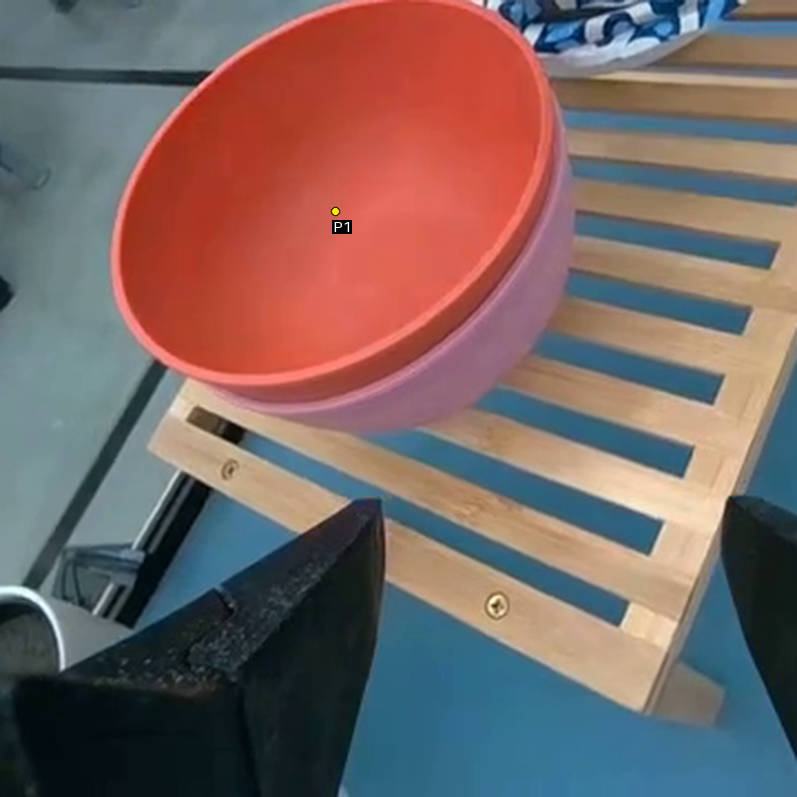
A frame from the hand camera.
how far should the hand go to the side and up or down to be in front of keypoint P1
2.8 in to the left, 1.2 in up
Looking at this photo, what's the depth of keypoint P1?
11.0 in
